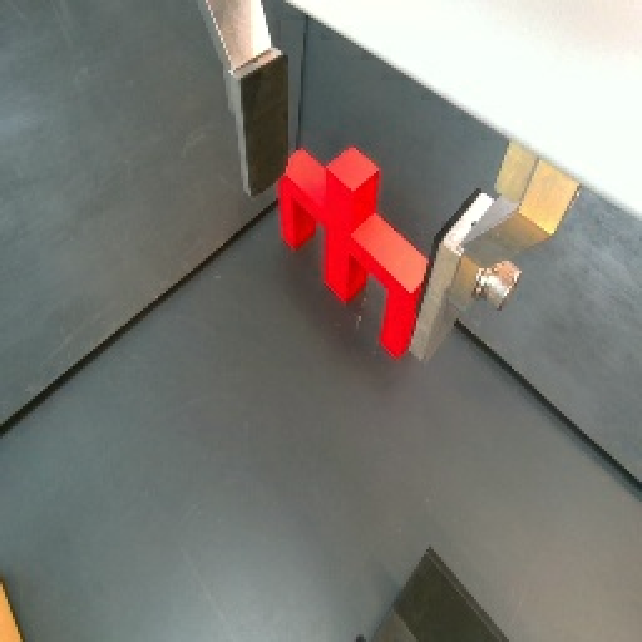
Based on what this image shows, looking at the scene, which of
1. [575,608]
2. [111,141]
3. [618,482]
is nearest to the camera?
[575,608]

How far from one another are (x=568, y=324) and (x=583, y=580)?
0.138 metres

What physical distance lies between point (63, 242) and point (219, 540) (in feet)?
0.725

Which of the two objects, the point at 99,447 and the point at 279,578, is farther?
the point at 99,447

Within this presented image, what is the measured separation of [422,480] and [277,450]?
0.111 m

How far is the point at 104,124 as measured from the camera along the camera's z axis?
1.097ft

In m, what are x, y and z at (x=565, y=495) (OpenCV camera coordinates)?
(0.186, 0.095, 0.286)

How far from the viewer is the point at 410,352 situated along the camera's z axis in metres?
0.343

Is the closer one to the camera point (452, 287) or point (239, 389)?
point (452, 287)

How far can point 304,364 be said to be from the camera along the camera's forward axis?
339mm

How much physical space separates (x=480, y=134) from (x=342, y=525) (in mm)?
272

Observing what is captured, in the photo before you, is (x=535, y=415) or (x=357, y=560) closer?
(x=357, y=560)

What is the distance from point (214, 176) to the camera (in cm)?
38.6

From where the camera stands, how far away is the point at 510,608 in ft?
0.832

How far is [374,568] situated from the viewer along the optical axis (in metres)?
0.265

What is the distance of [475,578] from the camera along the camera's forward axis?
0.858 ft

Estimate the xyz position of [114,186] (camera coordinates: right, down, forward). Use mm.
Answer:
(-173, -89, 339)

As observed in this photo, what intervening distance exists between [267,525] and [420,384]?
150mm

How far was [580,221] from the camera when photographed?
0.304 metres

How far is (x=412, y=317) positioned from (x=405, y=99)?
17.5cm

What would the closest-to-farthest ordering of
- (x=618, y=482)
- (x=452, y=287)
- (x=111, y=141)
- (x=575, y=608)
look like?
(x=452, y=287) < (x=575, y=608) < (x=618, y=482) < (x=111, y=141)

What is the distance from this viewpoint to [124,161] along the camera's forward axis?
34.3 centimetres

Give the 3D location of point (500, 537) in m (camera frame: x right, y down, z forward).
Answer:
(0.131, 0.113, 0.273)
